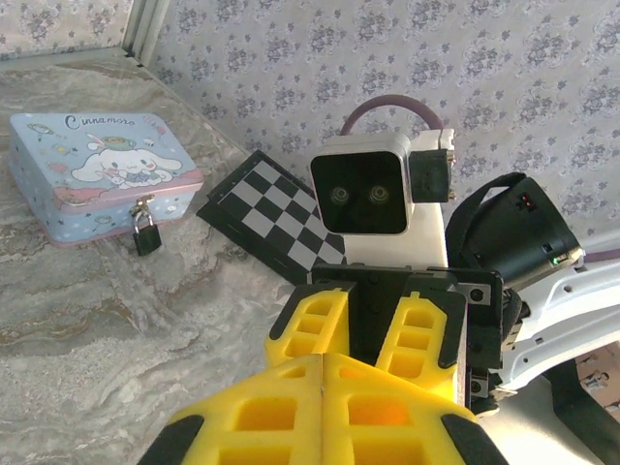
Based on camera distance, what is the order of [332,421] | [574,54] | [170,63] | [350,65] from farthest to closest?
[170,63] → [350,65] → [574,54] → [332,421]

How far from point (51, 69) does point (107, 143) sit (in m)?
0.251

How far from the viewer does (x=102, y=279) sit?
0.409 metres

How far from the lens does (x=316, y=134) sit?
740 millimetres

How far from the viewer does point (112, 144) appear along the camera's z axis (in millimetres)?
437

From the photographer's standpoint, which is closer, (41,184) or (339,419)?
(339,419)

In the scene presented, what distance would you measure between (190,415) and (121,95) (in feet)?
2.230

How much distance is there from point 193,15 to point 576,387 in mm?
1005

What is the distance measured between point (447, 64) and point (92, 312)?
0.608 meters

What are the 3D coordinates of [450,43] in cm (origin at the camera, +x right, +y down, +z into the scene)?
(21.5, -30.0, 59.5)

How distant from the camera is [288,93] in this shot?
71.9 centimetres

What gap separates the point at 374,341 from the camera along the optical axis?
7.34 inches

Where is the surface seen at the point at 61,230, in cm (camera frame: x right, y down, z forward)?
(-26.0, -0.3, 38.6)

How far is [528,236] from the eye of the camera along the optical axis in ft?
0.718

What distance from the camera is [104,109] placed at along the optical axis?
0.574 meters

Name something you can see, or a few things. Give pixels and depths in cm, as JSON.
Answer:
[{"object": "pale blue cartoon tin", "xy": [102, 170], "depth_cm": 40.6}, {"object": "padlock", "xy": [146, 235], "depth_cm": 45.1}]

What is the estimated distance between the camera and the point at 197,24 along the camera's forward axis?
27.95 inches

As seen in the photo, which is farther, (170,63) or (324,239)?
(170,63)
